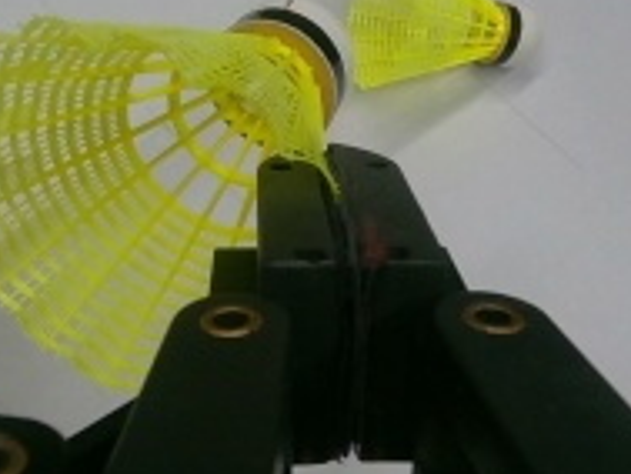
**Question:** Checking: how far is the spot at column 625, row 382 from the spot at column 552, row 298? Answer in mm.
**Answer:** 42

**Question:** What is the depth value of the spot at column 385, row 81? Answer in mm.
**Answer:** 316

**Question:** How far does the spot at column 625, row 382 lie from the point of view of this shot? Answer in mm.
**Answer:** 289

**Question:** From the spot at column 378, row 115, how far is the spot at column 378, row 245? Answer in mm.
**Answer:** 233

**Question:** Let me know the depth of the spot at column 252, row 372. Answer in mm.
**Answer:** 71

